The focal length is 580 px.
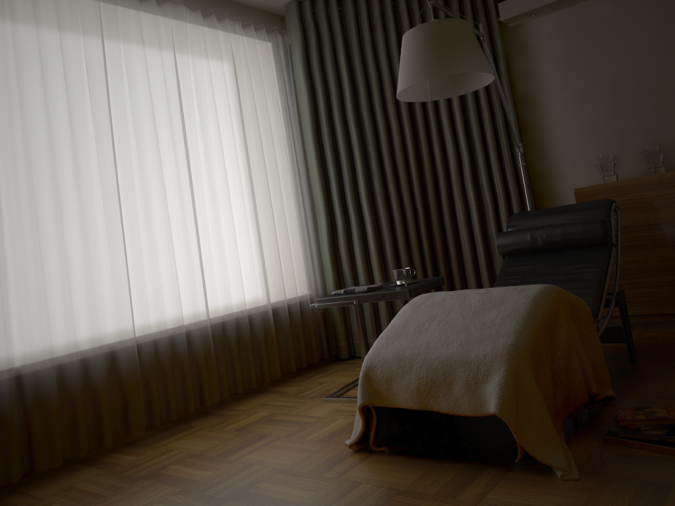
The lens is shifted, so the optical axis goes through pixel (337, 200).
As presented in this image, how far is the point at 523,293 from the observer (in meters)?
2.14

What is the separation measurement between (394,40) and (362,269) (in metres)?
1.61

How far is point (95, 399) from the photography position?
2636mm

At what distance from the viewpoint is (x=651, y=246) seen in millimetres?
3426

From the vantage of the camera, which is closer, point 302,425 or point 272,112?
point 302,425

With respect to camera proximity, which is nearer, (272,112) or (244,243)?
(244,243)

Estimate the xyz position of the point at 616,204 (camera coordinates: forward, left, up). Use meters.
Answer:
(3.11, -1.49, -0.02)

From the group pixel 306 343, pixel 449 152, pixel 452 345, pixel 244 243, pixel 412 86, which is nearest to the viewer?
pixel 452 345

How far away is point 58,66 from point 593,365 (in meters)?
2.71

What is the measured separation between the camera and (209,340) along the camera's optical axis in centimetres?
315

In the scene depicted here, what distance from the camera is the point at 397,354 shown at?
2090 mm

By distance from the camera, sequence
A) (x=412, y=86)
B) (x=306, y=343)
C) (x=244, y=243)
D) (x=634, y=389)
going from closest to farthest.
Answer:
1. (x=634, y=389)
2. (x=412, y=86)
3. (x=244, y=243)
4. (x=306, y=343)

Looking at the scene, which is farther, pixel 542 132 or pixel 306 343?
pixel 542 132

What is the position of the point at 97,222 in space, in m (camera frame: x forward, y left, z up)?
(2.80, 1.16, -0.10)

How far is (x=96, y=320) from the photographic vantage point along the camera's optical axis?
105 inches

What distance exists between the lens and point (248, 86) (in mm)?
3728

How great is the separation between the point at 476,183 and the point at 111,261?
2503 mm

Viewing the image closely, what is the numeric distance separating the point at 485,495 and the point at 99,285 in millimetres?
1934

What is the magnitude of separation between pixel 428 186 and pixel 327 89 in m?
0.98

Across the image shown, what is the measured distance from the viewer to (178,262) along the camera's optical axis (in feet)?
10.2

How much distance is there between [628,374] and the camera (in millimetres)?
2624

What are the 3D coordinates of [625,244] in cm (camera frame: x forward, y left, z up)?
(351, -174, -26)

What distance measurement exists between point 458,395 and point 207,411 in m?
1.72
